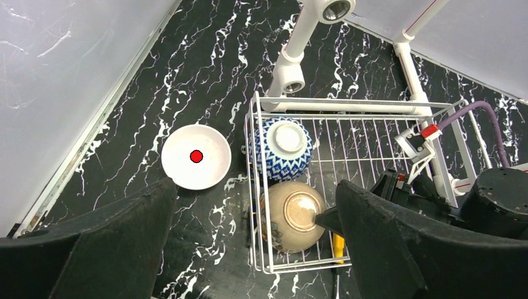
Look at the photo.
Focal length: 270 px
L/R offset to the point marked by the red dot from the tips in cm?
Left by 10.9 centimetres.

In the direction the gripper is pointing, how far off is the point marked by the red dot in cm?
21.7 centimetres.

